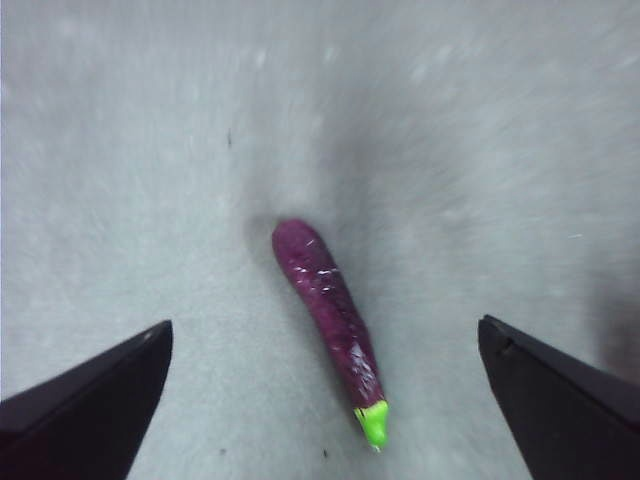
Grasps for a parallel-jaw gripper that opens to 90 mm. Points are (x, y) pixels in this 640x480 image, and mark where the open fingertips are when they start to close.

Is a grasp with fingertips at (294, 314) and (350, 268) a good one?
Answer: Yes

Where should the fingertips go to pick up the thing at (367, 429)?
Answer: [[307, 341], [370, 307]]

